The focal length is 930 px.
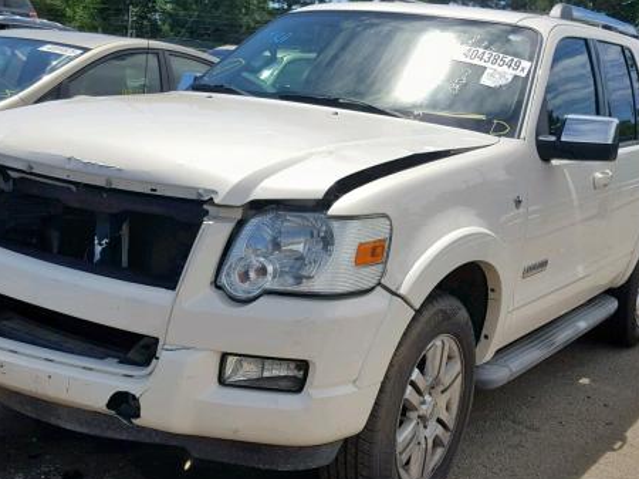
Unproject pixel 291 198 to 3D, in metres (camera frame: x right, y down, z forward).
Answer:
(-0.08, -0.12, 2.80)

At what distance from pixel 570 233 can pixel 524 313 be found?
0.52 meters

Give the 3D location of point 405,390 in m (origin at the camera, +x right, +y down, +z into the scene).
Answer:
(0.29, 0.51, 3.15)

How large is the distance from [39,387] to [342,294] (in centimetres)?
99

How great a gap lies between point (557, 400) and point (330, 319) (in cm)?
259

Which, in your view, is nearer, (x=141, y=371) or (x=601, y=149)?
(x=141, y=371)

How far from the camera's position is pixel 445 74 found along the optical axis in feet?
13.5

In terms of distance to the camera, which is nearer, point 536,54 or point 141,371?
point 141,371

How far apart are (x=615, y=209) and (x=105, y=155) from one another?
2991 mm

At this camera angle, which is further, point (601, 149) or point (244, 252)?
point (601, 149)

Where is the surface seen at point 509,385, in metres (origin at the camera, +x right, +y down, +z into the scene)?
(1.04, 0.80, 5.13)

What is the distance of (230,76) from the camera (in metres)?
4.61

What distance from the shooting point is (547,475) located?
13.0 ft

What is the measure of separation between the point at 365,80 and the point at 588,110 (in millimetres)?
1319

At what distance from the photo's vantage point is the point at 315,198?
280cm

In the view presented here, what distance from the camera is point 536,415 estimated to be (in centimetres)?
468

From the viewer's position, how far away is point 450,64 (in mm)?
4163

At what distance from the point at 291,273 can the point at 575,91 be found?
2425 mm

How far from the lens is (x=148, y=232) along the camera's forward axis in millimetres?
2937

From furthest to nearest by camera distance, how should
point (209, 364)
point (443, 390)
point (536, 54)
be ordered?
1. point (536, 54)
2. point (443, 390)
3. point (209, 364)

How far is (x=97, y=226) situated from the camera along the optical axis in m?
3.01

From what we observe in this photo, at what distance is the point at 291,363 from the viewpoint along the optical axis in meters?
2.81

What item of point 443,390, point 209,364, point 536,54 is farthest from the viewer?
point 536,54
